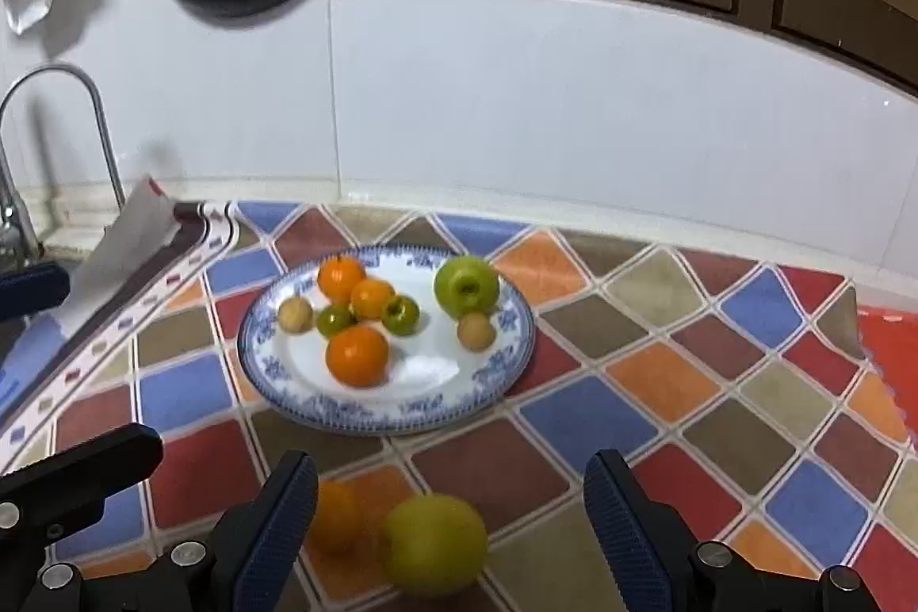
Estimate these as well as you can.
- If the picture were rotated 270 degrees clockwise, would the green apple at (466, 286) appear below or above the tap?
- above
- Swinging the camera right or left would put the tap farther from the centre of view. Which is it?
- right
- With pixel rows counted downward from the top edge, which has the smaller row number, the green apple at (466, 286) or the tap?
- the tap
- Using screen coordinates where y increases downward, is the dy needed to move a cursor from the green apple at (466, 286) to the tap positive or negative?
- negative
